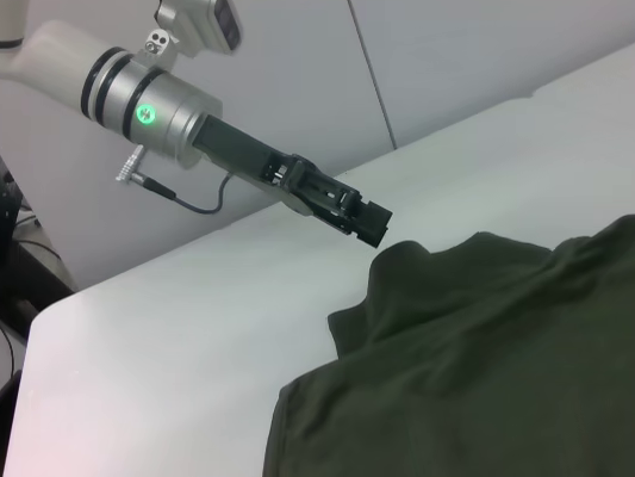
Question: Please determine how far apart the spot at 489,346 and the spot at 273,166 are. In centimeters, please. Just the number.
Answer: 17.8

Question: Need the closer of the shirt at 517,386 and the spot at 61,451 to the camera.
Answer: shirt at 517,386

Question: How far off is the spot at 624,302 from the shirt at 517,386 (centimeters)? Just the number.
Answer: 9.1

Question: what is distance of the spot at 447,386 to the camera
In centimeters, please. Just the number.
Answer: 43.4

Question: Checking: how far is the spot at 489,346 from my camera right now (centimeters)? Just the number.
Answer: 45.2

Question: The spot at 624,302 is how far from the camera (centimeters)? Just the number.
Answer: 44.1

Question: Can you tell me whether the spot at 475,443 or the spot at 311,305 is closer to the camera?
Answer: spot at 475,443

